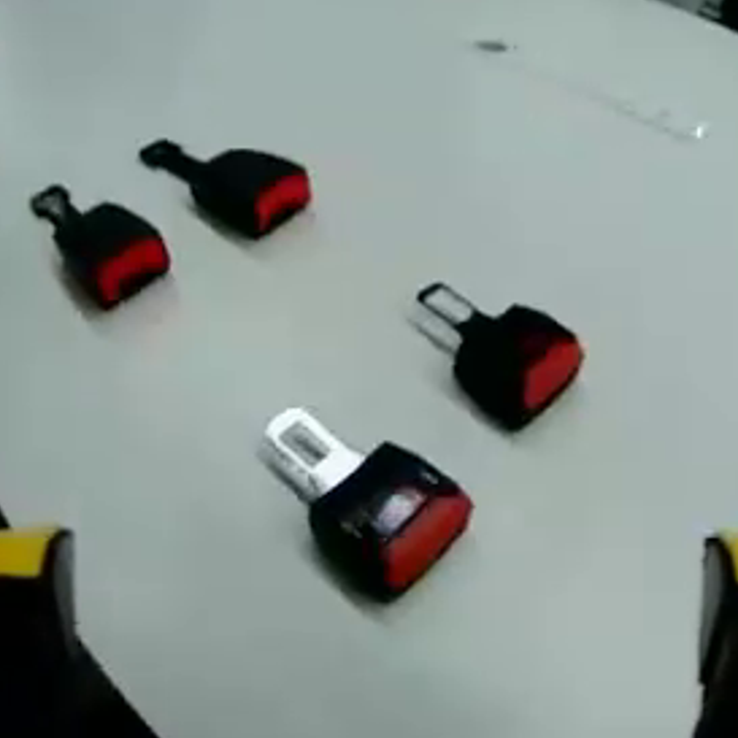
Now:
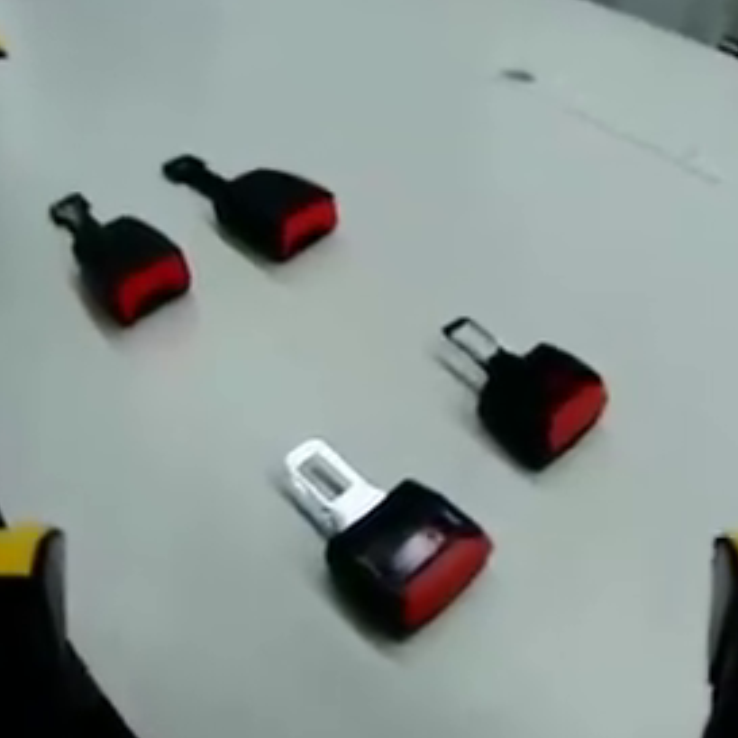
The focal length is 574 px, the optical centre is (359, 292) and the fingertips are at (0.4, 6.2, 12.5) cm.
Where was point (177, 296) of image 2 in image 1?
[157, 277]
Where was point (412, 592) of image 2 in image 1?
[395, 554]
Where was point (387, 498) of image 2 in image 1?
[367, 461]
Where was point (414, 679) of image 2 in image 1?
[402, 644]
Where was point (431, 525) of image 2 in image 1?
[410, 486]
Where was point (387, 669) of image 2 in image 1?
[375, 633]
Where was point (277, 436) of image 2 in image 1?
[259, 408]
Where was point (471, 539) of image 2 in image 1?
[450, 498]
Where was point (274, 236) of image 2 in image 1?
[250, 214]
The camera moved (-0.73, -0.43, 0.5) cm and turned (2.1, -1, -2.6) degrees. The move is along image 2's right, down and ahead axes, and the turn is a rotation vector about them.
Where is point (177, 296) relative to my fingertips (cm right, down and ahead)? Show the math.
Same point in image 1: (157, 277)
Lens distortion: small
With the camera's turn undone = (157, 277) rotated by (-2.1, 1, 2.6) degrees = (169, 289)
Parallax in x = 169 − 177 = -8 px, too small to triangulate
Depth ≈ 31.5 cm
Right of the camera ≈ -10.4 cm
Down from the camera ≈ 0.2 cm
Offset = (right, down, depth) − fingertips = (-10.4, 0.2, 31.5) − (0.4, 6.2, 12.5) = (-10.8, -6.0, 19.0) cm
Would the fingertips close on that exact spot? no
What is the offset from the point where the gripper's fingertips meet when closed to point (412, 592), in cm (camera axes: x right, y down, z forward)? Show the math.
Same point in image 1: (395, 554)
Lens distortion: too large to triangulate
Depth ≈ 17.9 cm
Right of the camera ≈ 1.9 cm
Down from the camera ≈ 10.4 cm
Offset = (right, down, depth) − fingertips = (1.9, 10.4, 17.9) − (0.4, 6.2, 12.5) = (1.5, 4.2, 5.4) cm
Would the fingertips close on that exact spot? no
